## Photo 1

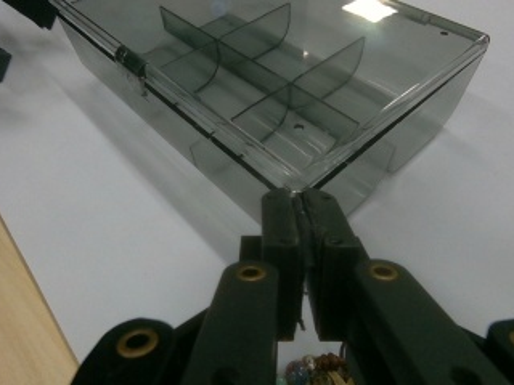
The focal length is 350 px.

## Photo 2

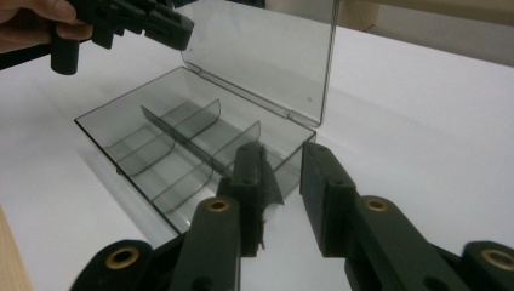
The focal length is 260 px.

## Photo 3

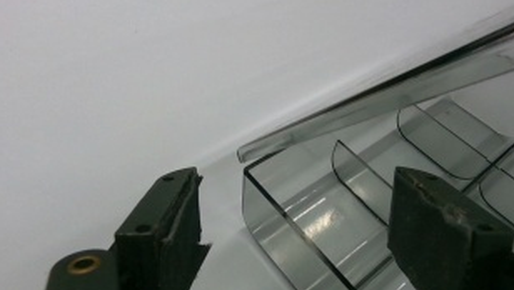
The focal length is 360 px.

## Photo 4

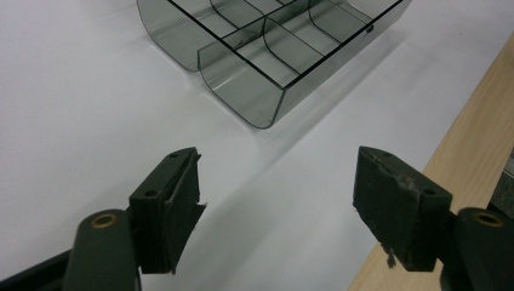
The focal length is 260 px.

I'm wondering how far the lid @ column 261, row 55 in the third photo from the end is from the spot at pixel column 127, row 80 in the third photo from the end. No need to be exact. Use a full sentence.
The segment joining the spot at pixel column 127, row 80 in the third photo from the end and the lid @ column 261, row 55 in the third photo from the end has a length of 10in.
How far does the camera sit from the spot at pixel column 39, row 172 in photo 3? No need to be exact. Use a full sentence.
The camera sees the spot at pixel column 39, row 172 in photo 3 at a depth of 8in.
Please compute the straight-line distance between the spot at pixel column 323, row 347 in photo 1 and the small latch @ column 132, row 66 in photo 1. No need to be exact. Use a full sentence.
The spot at pixel column 323, row 347 in photo 1 and the small latch @ column 132, row 66 in photo 1 sit about 5in from each other.
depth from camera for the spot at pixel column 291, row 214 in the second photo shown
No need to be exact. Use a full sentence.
The depth of the spot at pixel column 291, row 214 in the second photo shown is 8in.
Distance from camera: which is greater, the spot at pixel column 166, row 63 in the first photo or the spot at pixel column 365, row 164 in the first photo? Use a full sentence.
Comparing the spot at pixel column 166, row 63 in the first photo with the spot at pixel column 365, row 164 in the first photo, the object at greater depth is the spot at pixel column 166, row 63 in the first photo.
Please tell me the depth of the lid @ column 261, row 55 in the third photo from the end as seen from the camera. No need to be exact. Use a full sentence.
The lid @ column 261, row 55 in the third photo from the end has a depth from the camera of 9in.
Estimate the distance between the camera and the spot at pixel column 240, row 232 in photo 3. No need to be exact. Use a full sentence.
The camera sees the spot at pixel column 240, row 232 in photo 3 at a depth of 7in.
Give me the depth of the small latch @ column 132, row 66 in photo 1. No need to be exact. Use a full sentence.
The photo places the small latch @ column 132, row 66 in photo 1 at a depth of 6in.
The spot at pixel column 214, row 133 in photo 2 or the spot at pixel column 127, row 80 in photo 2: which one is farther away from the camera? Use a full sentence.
Comparing the spot at pixel column 127, row 80 in photo 2 and the spot at pixel column 214, row 133 in photo 2, the more distant object is the spot at pixel column 127, row 80 in photo 2.
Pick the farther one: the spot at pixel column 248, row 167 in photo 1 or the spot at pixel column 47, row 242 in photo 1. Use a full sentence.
Between the spot at pixel column 248, row 167 in photo 1 and the spot at pixel column 47, row 242 in photo 1, the more distant from the lens is the spot at pixel column 47, row 242 in photo 1.
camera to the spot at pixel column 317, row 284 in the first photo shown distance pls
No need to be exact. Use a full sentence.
The spot at pixel column 317, row 284 in the first photo shown appears at a camera distance of 3in.
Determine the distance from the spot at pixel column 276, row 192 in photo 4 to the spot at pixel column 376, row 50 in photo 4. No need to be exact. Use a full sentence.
In the real scene, the spot at pixel column 276, row 192 in photo 4 and the spot at pixel column 376, row 50 in photo 4 are separated by 7in, point to point.
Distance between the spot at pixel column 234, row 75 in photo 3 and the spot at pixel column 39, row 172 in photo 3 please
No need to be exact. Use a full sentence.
The segment joining the spot at pixel column 234, row 75 in photo 3 and the spot at pixel column 39, row 172 in photo 3 has a length of 5in.
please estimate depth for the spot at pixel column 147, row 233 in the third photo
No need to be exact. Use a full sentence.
The depth of the spot at pixel column 147, row 233 in the third photo is 3in.
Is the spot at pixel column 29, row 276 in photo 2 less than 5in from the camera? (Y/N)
N.
